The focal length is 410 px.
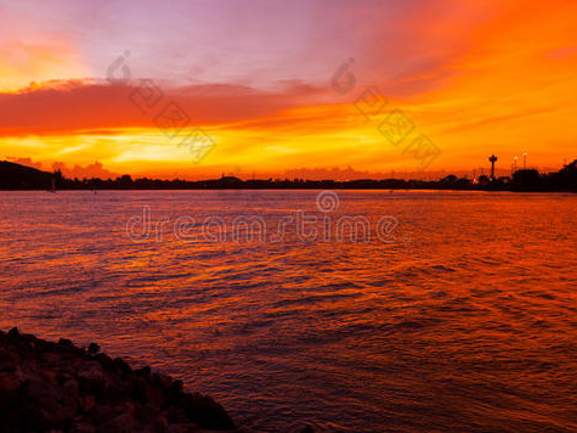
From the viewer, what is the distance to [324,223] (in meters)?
76.3

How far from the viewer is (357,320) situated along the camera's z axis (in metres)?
16.3

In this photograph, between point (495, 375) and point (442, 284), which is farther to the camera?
point (442, 284)

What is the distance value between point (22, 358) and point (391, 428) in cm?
879

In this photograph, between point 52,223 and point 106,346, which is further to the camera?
point 52,223

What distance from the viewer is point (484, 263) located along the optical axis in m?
31.8

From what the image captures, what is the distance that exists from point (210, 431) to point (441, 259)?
96.9ft

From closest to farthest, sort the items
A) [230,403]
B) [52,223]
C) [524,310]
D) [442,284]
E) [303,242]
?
[230,403]
[524,310]
[442,284]
[303,242]
[52,223]

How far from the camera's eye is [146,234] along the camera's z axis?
2100 inches

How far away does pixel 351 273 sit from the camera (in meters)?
27.0

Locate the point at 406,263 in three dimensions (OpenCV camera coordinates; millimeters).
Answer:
(8775, 3525, 31090)

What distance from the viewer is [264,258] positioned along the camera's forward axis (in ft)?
109

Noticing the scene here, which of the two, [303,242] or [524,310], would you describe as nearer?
[524,310]

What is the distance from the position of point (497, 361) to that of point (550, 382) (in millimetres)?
1488

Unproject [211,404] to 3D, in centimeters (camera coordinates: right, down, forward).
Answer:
(-149, 365, 788)

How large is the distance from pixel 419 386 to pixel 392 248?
29666 millimetres

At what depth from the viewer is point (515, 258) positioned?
34.4m

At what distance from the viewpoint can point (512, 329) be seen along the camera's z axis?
15608mm

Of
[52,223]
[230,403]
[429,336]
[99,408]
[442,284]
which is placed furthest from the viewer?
[52,223]

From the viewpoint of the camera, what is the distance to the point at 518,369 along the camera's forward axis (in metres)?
11.8

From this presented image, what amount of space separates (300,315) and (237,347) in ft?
14.5

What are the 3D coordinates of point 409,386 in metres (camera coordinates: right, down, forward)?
(3.07, 4.32, 10.57)

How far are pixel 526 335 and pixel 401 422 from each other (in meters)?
8.47
